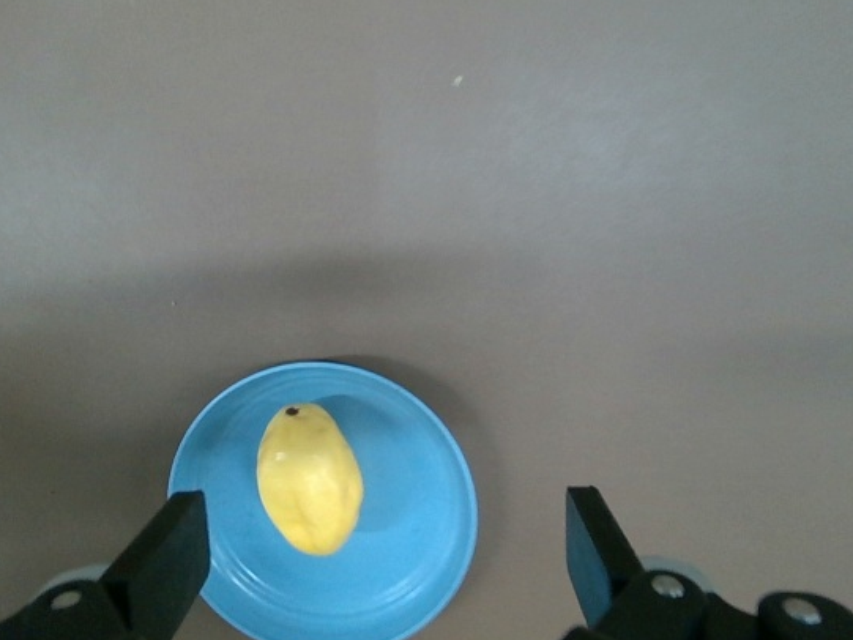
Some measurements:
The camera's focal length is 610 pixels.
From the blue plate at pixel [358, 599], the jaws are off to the right as seen in the photo.
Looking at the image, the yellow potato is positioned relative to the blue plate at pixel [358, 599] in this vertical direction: up.
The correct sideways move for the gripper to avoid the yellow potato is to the right.
